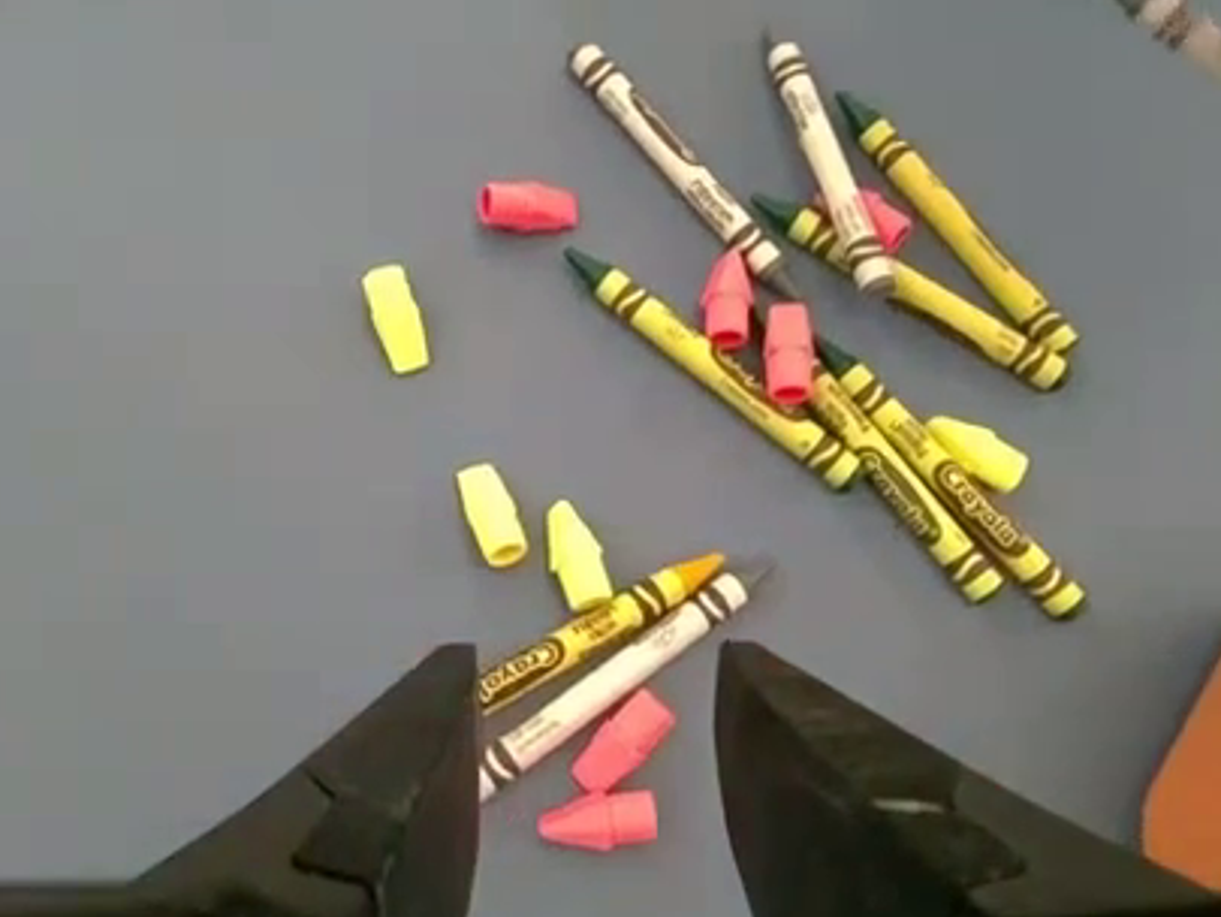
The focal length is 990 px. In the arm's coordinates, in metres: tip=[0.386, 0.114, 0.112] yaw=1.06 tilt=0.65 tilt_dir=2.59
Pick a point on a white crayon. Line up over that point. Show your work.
White crayon: at (577, 707)
Spot straight below the gripper: (547, 768)
Offset right in the image: about 0.007 m
Offset up in the image: about 0.013 m
Image right, in the arm's axes = (cos(yaw), sin(yaw)) = (cos(1.06), sin(1.06)) = (0.489, 0.872)
Image up, in the arm's axes = (-sin(yaw), cos(yaw)) = (-0.872, 0.489)
Move = offset right * image right + offset up * image up = 0.007 * (0.489, 0.872) + 0.013 * (-0.872, 0.489) = (-0.008, 0.012) m
Target = tip + move = (0.386, 0.114) + (-0.008, 0.012) = (0.378, 0.126) m
Length of the move = sqrt((-0.008)^2 + 0.012^2) = 0.014 m
Already lined up (within 0.02 m)? 0.014 < 0.02, so yes
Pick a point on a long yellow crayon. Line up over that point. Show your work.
Long yellow crayon: at (890, 155)
Spot straight below the gripper: (547, 768)
Offset right in the image: about 0.092 m
Offset up in the image: about 0.157 m
Image right, in the arm's axes = (cos(yaw), sin(yaw)) = (cos(1.06), sin(1.06)) = (0.489, 0.872)
Image up, in the arm's axes = (-sin(yaw), cos(yaw)) = (-0.872, 0.489)
Move = offset right * image right + offset up * image up = 0.092 * (0.489, 0.872) + 0.157 * (-0.872, 0.489) = (-0.092, 0.157) m
Target = tip + move = (0.386, 0.114) + (-0.092, 0.157) = (0.294, 0.271) m
Length of the move = sqrt((-0.092)^2 + 0.157^2) = 0.182 m
Already lined up (within 0.02 m)? 0.182 >= 0.02, so no
